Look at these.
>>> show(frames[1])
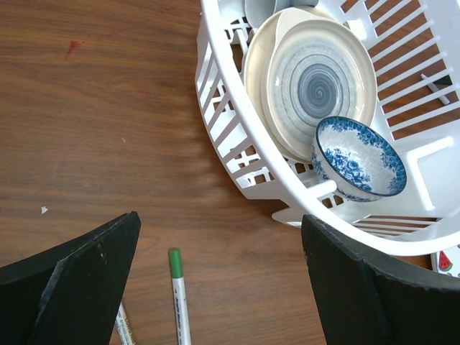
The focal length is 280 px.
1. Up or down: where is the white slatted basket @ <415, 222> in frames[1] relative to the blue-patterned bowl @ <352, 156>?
down
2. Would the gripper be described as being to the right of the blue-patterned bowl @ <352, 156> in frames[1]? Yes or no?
No.
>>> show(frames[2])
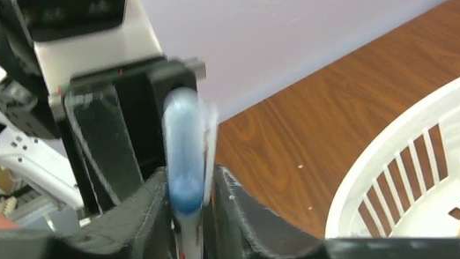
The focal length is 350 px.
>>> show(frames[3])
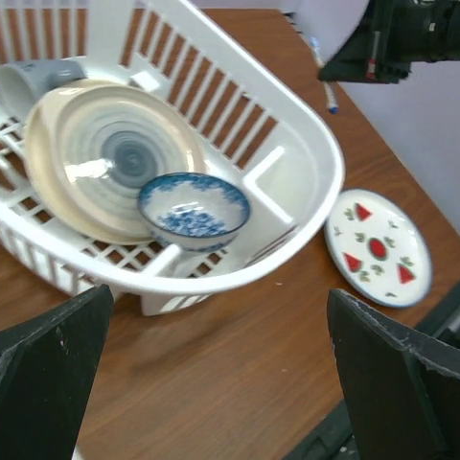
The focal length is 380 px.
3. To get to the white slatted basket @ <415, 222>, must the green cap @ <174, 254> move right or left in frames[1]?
right
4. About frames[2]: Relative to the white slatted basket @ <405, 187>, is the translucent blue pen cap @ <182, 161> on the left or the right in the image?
left
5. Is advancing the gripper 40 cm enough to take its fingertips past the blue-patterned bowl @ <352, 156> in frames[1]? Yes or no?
Yes.
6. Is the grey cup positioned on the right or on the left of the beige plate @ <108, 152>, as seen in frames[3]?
left
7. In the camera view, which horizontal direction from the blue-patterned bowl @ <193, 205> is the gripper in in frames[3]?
right
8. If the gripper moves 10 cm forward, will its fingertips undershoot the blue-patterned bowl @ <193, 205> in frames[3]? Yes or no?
Yes.
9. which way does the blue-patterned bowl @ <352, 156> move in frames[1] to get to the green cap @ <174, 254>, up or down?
down
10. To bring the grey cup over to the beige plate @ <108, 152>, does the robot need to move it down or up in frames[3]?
down
